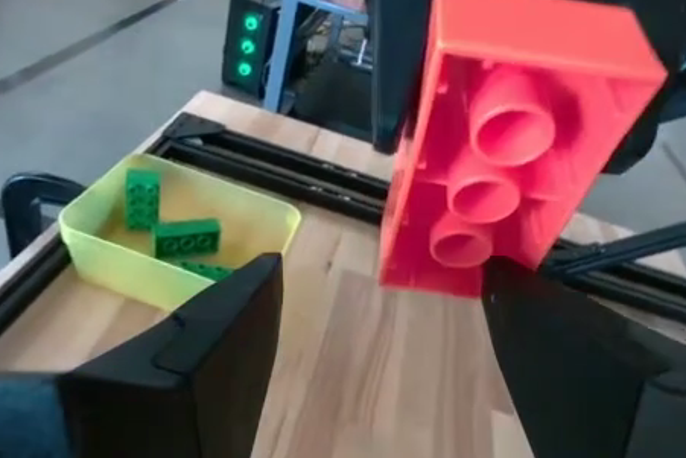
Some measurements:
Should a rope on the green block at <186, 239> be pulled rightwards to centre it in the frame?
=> yes
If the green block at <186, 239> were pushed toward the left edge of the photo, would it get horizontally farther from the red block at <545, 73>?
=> yes
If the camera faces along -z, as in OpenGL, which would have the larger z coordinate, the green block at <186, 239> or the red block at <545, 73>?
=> the red block
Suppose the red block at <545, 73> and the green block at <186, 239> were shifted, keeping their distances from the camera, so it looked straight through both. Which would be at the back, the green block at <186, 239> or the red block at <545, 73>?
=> the green block
